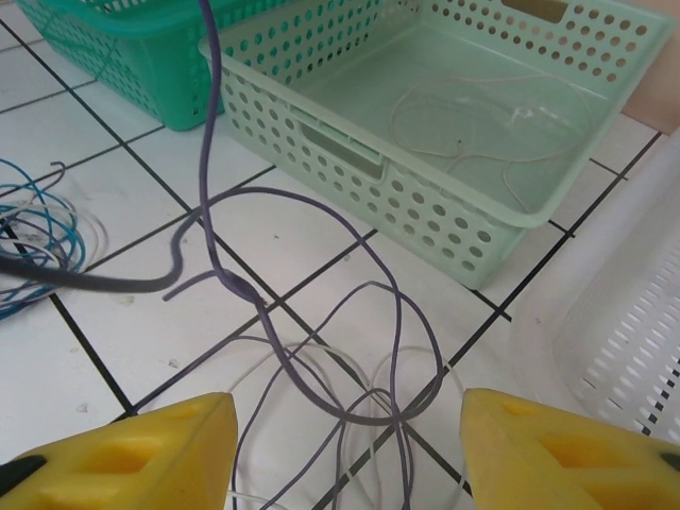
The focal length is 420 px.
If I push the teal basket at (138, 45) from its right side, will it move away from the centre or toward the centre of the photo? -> Away from the centre
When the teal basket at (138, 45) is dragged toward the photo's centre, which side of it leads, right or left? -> Right
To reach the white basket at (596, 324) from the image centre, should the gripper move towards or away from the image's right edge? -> Towards
